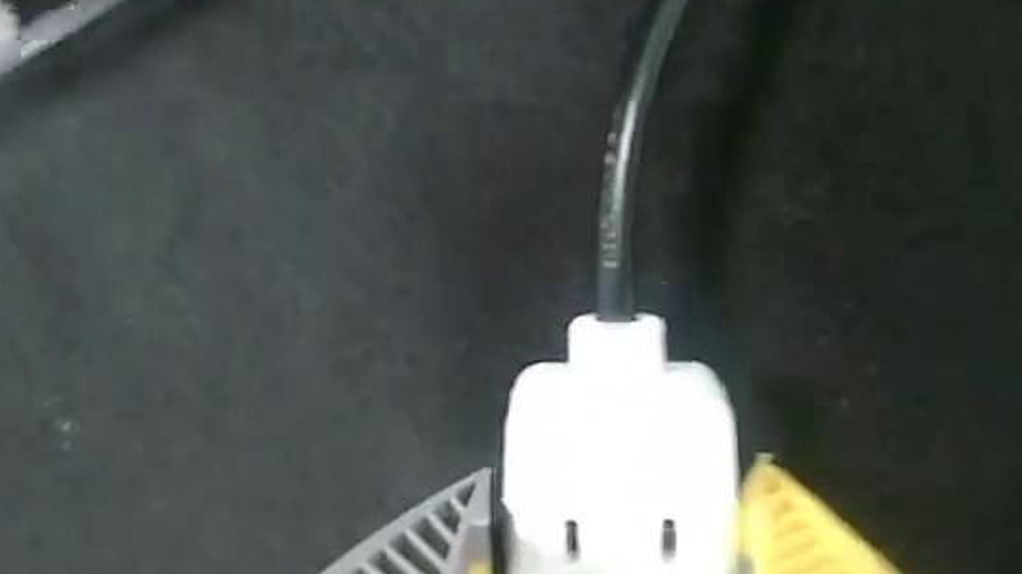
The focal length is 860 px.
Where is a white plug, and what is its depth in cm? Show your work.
Pixel: (618, 443)
Opposite edges: (510, 526), (735, 526)
Span in the image = 735 − 510 = 225 px
Real span ≈ 2.8 cm
Distance from the camera = focal length × real span ÷ span in the image = 860 × 2.8 ÷ 225 = 10.7 cm
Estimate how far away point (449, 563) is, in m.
0.099
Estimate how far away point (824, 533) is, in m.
0.101
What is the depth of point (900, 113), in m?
0.118
